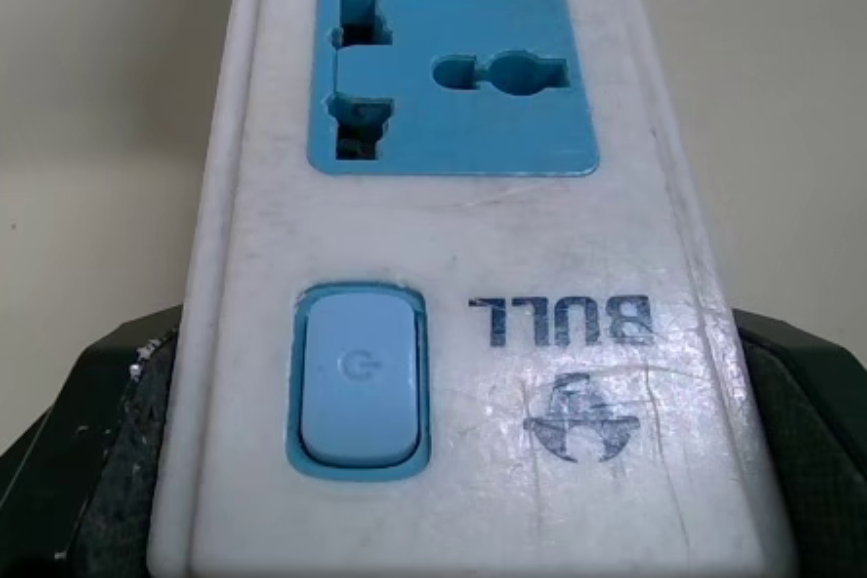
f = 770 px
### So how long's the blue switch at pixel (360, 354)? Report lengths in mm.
19 mm.

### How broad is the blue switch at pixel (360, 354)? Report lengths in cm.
1.2 cm.

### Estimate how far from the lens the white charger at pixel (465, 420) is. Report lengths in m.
0.070 m.

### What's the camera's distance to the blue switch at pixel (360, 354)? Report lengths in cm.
7.3 cm.

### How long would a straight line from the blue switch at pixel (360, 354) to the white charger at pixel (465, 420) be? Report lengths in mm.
12 mm.

